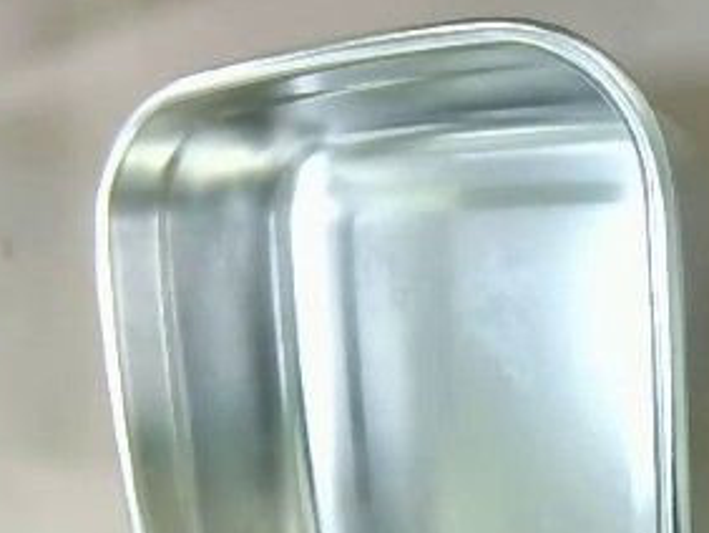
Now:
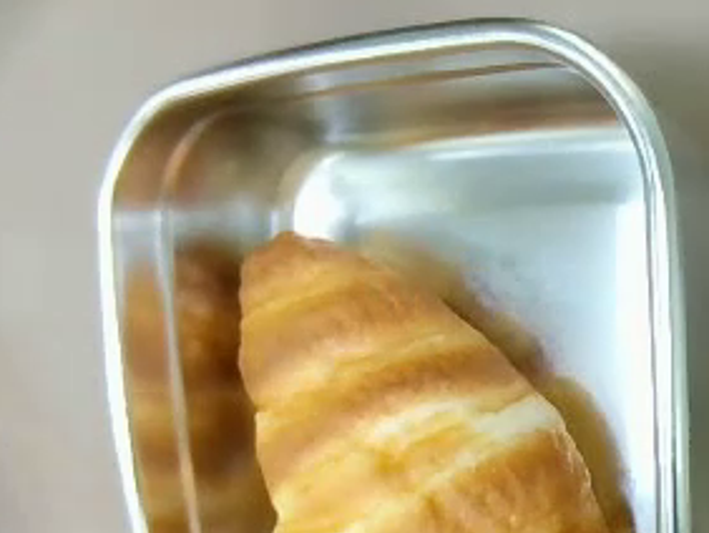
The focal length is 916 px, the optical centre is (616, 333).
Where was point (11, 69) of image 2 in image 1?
[181, 33]
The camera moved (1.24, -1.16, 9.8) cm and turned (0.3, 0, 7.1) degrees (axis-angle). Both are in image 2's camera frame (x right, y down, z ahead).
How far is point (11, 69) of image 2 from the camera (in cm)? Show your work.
Same point in image 1: (181, 33)
Lens distortion: too large to triangulate
Depth ~ 29.8 cm
